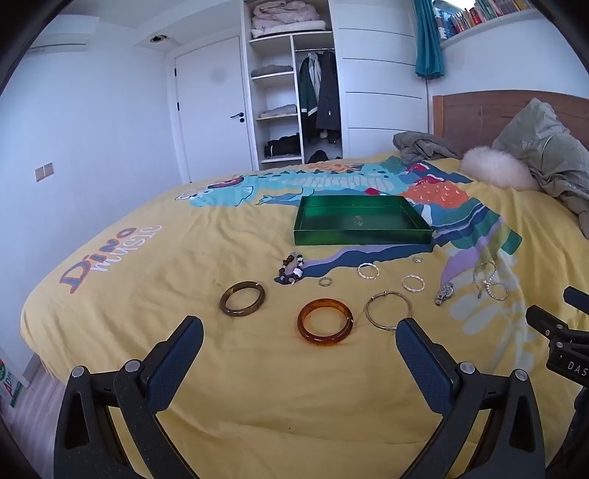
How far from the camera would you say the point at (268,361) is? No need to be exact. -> It's about 0.25 m away.
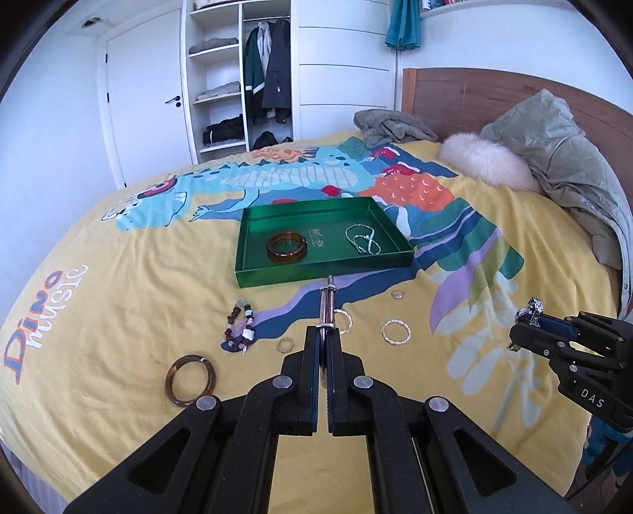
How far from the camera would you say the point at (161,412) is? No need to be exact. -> It's about 0.21 m away.
